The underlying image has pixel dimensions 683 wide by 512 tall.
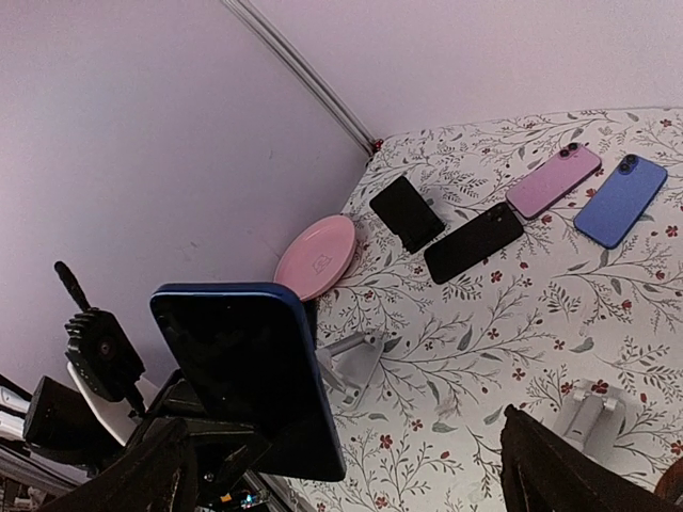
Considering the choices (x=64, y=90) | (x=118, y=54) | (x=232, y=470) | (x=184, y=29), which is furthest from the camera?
(x=184, y=29)

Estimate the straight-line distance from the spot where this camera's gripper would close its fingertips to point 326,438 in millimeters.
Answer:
87

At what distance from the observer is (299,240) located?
753 millimetres

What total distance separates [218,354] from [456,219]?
46.7 centimetres

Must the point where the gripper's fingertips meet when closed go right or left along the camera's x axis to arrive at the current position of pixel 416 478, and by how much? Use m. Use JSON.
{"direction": "right", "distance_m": 0.082}

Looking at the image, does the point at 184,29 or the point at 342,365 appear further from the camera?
the point at 184,29

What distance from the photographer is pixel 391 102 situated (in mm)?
725

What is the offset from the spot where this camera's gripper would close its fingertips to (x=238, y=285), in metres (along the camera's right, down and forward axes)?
(-0.042, -0.040, 0.043)

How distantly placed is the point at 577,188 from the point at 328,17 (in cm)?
52.8

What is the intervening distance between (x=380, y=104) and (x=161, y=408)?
28.52 inches

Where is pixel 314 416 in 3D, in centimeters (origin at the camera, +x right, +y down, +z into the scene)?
(-1.4, 7.7, 16.0)

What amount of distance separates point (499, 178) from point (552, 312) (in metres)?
0.247

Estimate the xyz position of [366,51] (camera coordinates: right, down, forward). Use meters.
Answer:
(0.046, -0.389, 0.626)

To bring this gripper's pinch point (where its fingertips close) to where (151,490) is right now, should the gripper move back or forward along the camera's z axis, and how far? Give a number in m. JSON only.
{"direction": "back", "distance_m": 0.025}

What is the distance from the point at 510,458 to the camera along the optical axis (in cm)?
8.6

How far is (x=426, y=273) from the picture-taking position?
523 millimetres

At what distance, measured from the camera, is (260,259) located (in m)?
0.746

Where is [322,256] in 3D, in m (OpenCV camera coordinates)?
(-0.039, 0.005, 0.703)

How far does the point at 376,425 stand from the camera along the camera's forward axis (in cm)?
42.7

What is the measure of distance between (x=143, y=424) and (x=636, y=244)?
0.499 metres

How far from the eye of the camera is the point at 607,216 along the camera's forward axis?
362 millimetres

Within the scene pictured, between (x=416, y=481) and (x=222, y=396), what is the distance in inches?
11.67

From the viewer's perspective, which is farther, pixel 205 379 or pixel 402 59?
pixel 402 59

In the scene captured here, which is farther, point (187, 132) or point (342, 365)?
point (187, 132)

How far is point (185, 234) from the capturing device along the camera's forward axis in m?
0.642

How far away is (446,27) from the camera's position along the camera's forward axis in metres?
0.494

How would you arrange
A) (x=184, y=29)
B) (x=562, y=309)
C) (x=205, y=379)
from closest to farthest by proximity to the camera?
(x=205, y=379) < (x=562, y=309) < (x=184, y=29)
